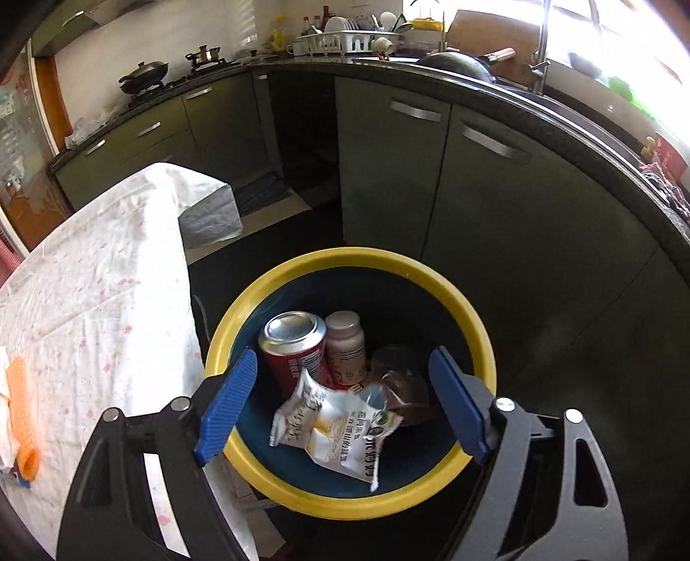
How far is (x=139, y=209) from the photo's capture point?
0.835ft

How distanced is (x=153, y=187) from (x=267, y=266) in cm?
84.9

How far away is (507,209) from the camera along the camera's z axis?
1.233ft

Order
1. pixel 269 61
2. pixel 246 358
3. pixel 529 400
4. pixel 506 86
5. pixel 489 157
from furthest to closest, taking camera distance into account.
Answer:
pixel 269 61 → pixel 529 400 → pixel 506 86 → pixel 489 157 → pixel 246 358

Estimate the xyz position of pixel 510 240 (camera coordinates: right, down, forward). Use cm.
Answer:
(30.1, -7.6, 40.2)

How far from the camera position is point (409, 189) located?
1.924ft

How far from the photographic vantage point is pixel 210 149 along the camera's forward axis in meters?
1.259

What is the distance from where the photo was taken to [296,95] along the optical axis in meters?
0.805

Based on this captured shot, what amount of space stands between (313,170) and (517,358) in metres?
0.981

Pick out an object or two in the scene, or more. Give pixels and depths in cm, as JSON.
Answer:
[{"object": "bin", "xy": [345, 259], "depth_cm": 25.7}, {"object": "can", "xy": [293, 345], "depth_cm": 21.7}]

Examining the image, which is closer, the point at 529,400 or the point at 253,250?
the point at 529,400

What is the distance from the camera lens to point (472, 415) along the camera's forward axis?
71mm

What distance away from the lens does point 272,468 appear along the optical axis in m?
0.160

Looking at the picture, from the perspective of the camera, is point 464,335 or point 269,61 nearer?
point 464,335

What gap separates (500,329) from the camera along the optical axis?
52.0 cm

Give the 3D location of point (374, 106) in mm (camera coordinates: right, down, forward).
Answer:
(78, -418, 525)

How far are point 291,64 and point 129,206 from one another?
821mm

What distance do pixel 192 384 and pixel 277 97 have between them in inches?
46.72
